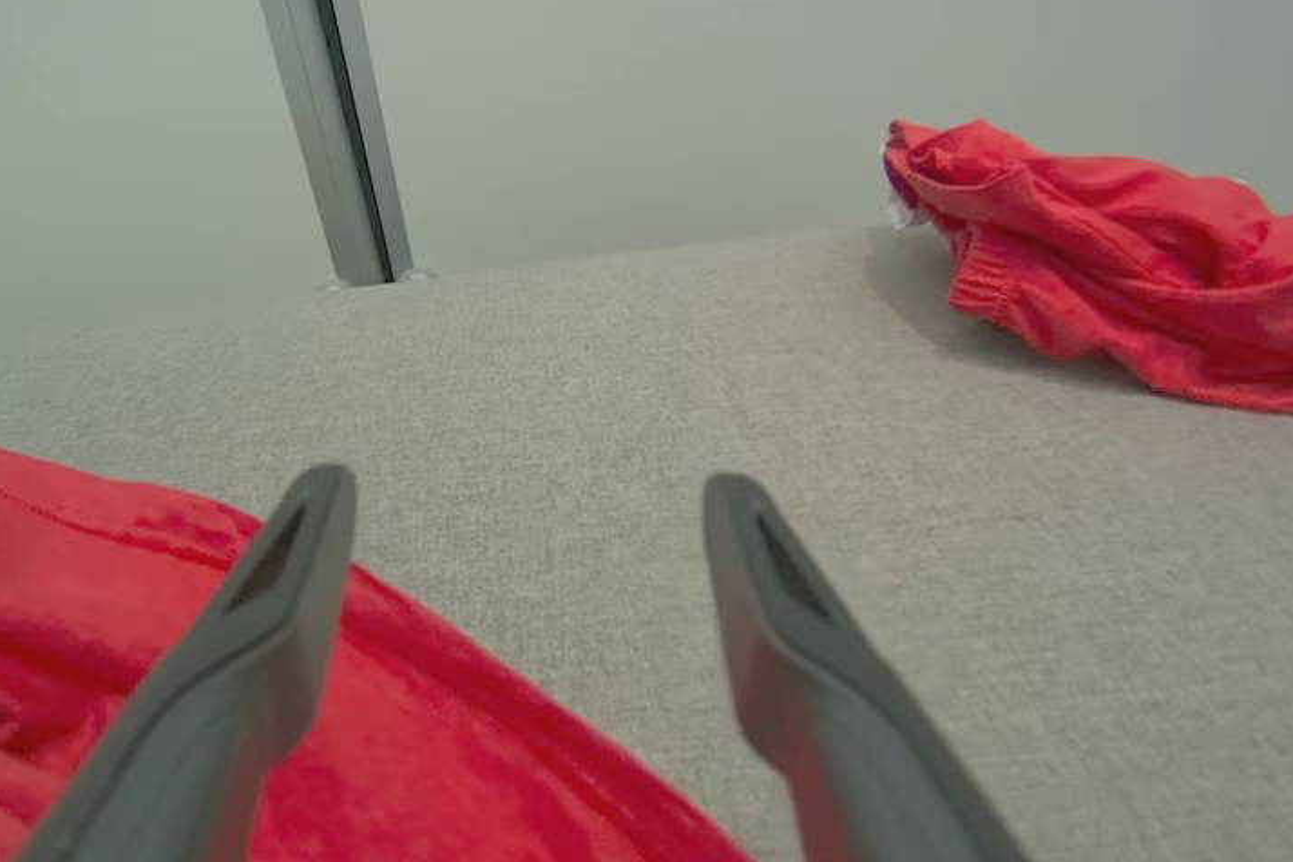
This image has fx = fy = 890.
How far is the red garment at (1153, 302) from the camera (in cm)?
27.2
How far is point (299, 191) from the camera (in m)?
0.667
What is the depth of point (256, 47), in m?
0.609
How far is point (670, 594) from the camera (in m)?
0.219
